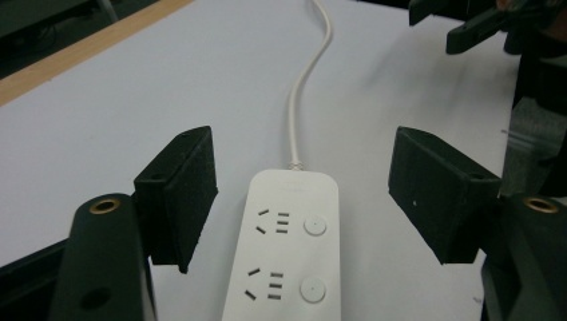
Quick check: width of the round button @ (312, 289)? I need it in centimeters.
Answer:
1.5
